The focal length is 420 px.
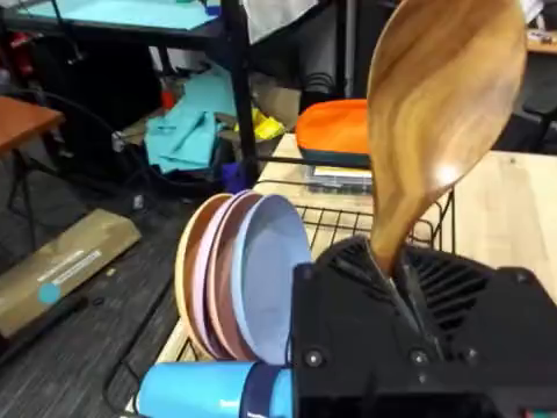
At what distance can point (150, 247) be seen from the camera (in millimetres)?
1815

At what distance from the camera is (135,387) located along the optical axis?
131.1cm

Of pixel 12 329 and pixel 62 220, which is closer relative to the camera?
pixel 12 329

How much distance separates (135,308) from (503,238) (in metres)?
1.327

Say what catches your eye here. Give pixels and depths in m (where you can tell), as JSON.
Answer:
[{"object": "black wire rack", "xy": [340, 211]}, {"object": "upright plates", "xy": [253, 279], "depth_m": 0.435}, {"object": "brown wooden spoon", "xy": [445, 105]}]

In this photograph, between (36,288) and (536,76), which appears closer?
(36,288)

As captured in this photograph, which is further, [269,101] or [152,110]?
[152,110]

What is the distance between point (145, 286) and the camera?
1.643m

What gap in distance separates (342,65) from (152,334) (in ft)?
5.380

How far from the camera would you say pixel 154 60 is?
2.210m

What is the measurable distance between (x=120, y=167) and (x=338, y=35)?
1.292m

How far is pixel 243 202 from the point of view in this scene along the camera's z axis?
1.354ft

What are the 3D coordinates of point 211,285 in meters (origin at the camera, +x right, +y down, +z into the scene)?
(-0.058, 0.066, 0.368)

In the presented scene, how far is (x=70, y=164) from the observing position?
7.343 feet

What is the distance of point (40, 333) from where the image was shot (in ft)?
4.798

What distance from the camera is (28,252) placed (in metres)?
1.840

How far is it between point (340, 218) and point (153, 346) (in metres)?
1.017

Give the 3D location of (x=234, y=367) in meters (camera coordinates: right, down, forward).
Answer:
(-0.039, 0.142, 0.378)
